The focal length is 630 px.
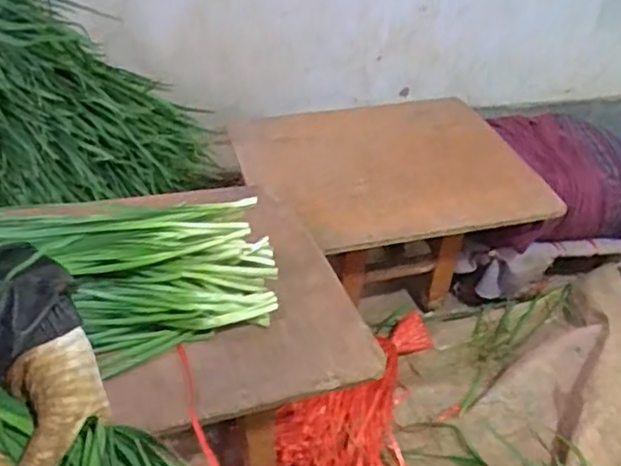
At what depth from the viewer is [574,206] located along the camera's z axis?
107.5 cm

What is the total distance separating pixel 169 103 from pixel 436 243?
0.485 meters

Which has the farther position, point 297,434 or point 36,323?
point 297,434

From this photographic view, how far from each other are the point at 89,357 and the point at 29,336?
4.7 centimetres

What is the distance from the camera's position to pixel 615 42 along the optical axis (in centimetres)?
167.2

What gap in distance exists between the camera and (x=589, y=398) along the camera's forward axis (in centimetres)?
92.6

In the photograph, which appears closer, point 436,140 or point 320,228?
point 320,228

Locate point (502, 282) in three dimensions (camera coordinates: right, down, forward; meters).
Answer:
(0.350, 0.090, 1.153)

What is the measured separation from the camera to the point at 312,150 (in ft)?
3.428

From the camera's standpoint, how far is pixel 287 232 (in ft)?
2.585

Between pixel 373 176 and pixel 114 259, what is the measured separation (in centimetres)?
48.4

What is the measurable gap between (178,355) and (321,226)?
33.1 cm

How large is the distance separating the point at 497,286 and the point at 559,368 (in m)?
0.197

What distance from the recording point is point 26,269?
0.435 metres

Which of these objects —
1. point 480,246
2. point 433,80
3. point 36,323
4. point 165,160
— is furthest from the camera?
point 433,80

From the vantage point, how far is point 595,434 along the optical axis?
0.897 meters

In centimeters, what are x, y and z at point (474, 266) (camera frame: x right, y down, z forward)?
(29.6, 6.1, 114.0)

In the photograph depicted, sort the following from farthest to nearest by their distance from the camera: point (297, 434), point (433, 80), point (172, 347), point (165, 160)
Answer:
point (433, 80), point (165, 160), point (297, 434), point (172, 347)

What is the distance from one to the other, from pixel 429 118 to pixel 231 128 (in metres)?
0.360

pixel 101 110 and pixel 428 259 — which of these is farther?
pixel 428 259

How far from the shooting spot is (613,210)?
1.098 m

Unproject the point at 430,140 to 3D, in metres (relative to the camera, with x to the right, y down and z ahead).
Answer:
(0.210, -0.162, 1.111)

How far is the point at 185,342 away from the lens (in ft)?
2.079
